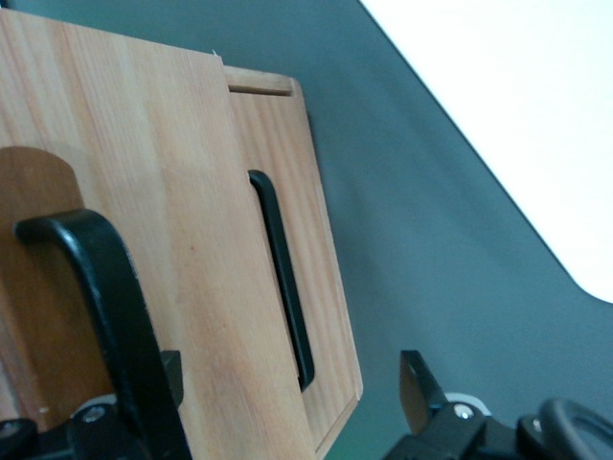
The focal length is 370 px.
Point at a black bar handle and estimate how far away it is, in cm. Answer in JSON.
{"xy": [86, 237], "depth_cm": 9.6}
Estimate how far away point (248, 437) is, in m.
0.19
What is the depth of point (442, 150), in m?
0.30
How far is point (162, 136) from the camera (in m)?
0.17
